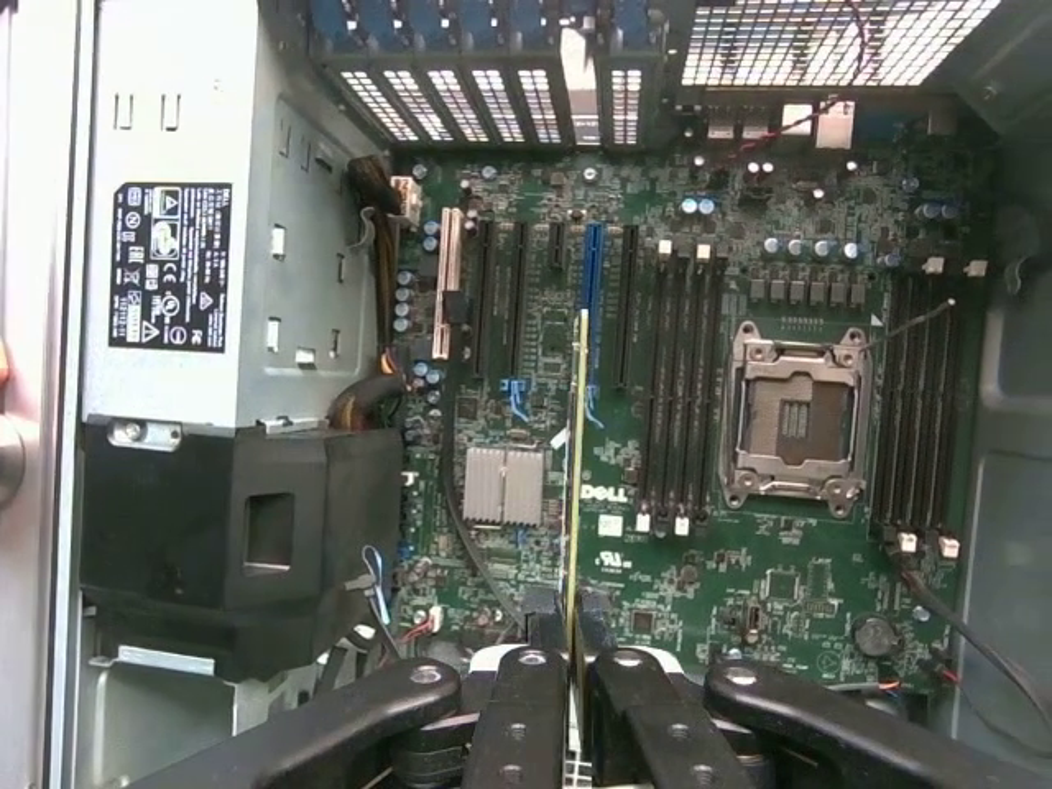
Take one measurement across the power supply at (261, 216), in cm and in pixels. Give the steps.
Physical span ≈ 12.4 cm
Endpoints: (94, 211), (361, 220)
Apparent span = √((361 - 94)² + (220 - 211)²) = 267 px
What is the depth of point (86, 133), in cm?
24.9
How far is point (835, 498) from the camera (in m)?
0.348
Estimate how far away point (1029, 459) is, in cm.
29.8
